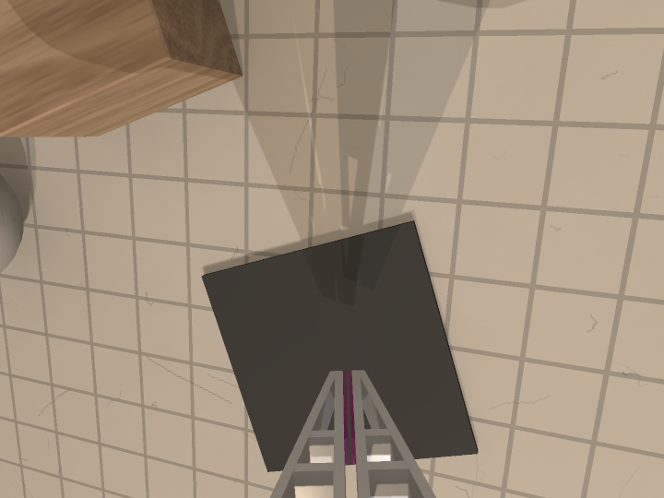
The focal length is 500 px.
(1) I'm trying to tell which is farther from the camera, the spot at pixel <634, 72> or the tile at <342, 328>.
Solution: The tile at <342, 328>.
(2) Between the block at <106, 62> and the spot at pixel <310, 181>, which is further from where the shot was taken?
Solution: The spot at pixel <310, 181>.
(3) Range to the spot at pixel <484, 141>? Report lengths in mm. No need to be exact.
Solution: ~140 mm.
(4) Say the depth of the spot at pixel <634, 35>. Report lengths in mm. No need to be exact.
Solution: ~124 mm.
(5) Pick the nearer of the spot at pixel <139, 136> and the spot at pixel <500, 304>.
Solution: The spot at pixel <500, 304>.
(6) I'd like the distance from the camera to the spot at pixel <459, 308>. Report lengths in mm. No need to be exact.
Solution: ~152 mm.
